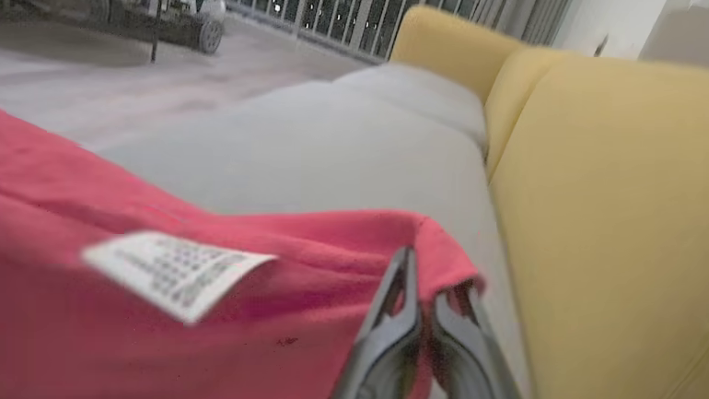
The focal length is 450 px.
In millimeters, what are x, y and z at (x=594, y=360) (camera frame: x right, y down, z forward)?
(229, 155, 400)

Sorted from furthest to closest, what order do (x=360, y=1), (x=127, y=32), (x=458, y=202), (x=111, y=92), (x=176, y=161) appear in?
(x=360, y=1) → (x=127, y=32) → (x=111, y=92) → (x=458, y=202) → (x=176, y=161)

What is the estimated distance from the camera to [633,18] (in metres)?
1.584

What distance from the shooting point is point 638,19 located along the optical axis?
60.76 inches

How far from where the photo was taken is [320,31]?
3.750 metres

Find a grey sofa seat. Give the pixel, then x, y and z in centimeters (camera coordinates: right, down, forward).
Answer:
(327, 146), at (-4.0, -8.2, 71.3)

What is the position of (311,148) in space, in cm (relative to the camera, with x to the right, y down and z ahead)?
(-6.1, -7.4, 68.4)

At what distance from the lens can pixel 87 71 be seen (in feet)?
6.178

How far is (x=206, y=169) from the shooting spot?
52.6 cm

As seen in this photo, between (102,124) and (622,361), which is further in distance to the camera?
(102,124)

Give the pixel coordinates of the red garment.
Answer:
[14,219]

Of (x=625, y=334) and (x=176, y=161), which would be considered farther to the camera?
(x=176, y=161)

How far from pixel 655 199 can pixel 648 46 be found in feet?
4.100

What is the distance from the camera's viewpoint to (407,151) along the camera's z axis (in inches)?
32.57

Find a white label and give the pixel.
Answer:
(175, 269)

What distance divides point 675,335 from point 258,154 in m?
0.496

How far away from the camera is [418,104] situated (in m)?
1.451

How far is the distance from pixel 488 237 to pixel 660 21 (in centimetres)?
124.4

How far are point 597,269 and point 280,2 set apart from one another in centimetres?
376.6

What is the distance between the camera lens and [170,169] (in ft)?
1.666
